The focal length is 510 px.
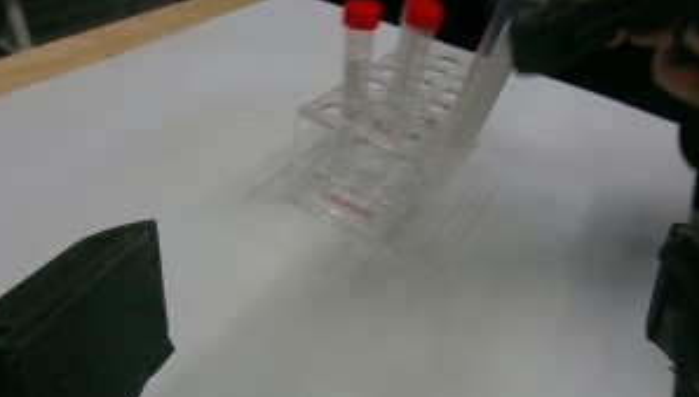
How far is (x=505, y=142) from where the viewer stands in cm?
44.0

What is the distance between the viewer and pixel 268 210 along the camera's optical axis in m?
0.34

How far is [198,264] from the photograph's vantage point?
0.29m

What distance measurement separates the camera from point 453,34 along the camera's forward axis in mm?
1014

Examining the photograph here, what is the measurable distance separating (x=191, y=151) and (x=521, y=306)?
0.828 feet

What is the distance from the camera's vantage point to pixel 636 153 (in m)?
0.45

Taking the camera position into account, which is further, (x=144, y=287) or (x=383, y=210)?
(x=383, y=210)

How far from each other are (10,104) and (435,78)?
1.056 feet

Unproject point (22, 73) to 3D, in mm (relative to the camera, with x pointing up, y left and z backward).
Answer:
(112, 296, -470)

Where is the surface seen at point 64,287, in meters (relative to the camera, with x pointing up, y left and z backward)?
(-0.012, 0.037, -0.066)

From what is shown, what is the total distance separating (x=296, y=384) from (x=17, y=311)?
0.647ft

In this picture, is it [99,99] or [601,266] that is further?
[99,99]

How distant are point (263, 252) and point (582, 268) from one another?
20.4 centimetres

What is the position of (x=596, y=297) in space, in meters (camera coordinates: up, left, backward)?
(-0.061, -0.152, -0.307)

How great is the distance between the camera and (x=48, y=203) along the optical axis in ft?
1.04

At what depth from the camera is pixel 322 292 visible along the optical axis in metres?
0.29

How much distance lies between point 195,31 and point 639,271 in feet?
1.52

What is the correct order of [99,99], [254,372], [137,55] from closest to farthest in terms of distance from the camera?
1. [254,372]
2. [99,99]
3. [137,55]

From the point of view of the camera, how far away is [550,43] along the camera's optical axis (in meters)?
0.19

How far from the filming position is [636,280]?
321 mm

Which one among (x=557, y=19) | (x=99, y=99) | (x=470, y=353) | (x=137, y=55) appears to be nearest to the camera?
(x=557, y=19)

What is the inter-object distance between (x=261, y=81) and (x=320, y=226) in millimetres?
199

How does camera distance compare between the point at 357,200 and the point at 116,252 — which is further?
the point at 357,200
